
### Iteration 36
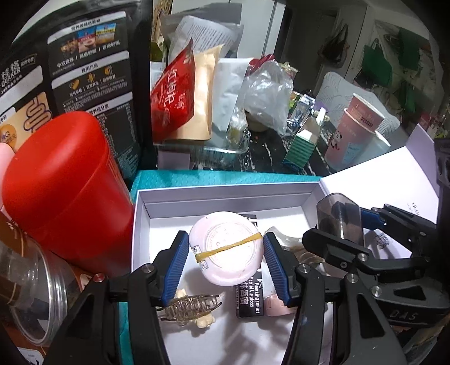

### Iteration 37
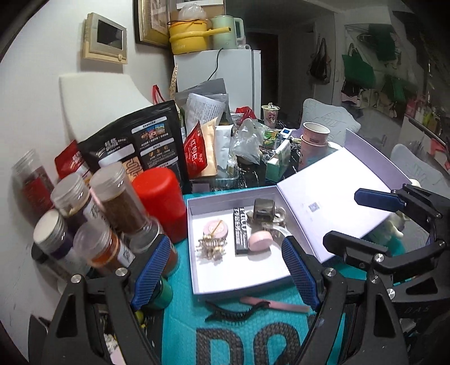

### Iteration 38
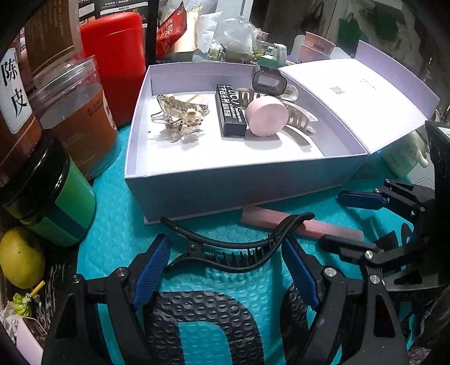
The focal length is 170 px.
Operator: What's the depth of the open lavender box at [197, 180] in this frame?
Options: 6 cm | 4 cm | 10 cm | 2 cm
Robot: 10 cm
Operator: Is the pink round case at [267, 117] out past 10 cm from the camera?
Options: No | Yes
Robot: Yes
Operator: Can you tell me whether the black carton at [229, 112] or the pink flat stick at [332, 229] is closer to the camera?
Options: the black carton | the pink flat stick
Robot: the pink flat stick
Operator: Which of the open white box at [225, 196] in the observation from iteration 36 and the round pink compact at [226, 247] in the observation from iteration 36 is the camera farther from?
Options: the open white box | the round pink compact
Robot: the open white box
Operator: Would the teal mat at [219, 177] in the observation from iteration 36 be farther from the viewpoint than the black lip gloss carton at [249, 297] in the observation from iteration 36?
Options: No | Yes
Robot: Yes
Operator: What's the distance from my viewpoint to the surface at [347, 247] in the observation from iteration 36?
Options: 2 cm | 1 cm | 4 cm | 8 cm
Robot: 8 cm
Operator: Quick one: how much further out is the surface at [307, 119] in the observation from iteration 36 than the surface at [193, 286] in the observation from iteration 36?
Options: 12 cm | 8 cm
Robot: 12 cm
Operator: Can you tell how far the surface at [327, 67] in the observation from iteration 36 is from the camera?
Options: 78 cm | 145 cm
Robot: 145 cm
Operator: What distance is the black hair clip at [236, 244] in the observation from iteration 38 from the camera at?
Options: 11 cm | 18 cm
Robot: 11 cm
